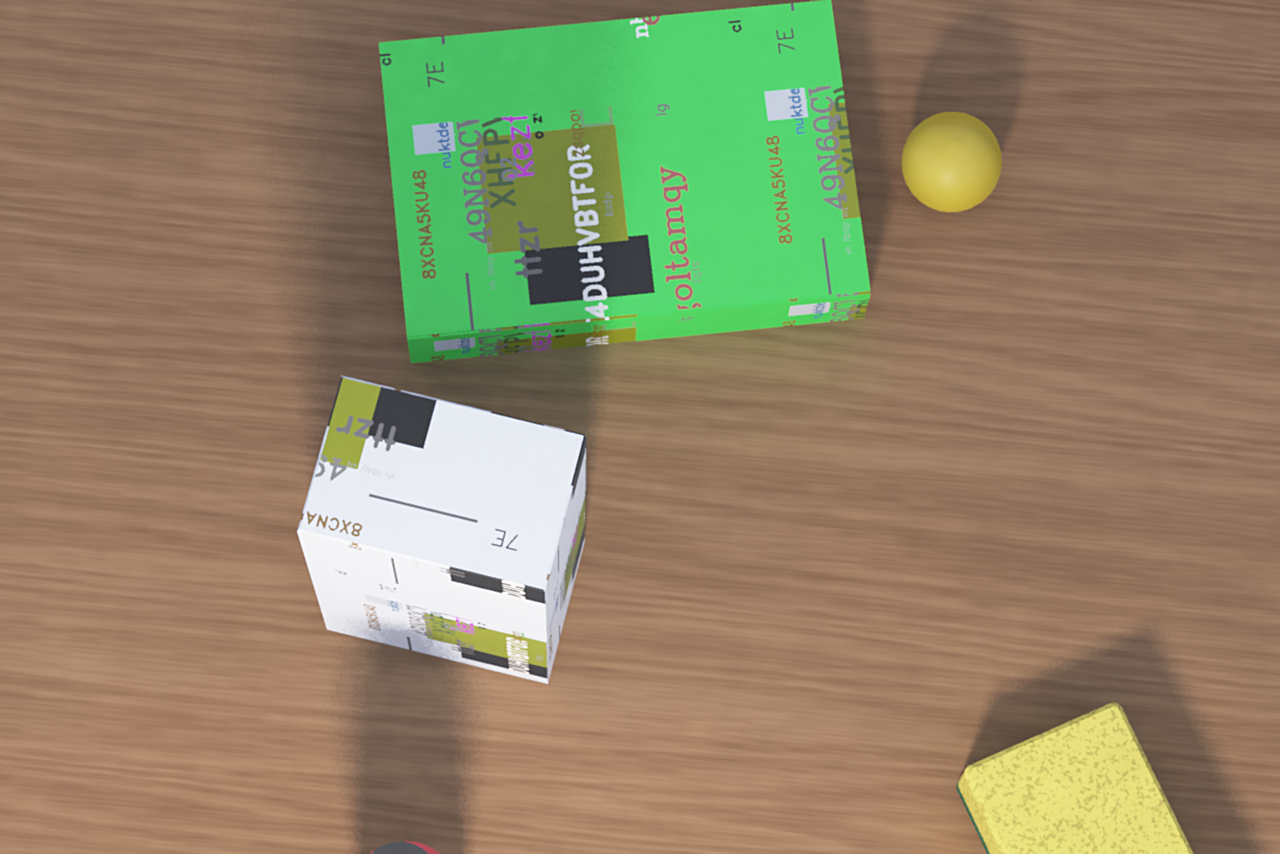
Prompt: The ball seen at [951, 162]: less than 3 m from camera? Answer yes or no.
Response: yes

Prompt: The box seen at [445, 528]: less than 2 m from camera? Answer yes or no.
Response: yes

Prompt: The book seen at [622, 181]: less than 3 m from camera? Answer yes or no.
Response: yes

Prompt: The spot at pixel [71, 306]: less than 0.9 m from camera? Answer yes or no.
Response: no

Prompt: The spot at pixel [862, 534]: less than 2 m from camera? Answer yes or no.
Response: yes

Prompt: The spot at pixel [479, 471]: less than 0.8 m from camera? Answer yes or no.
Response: no

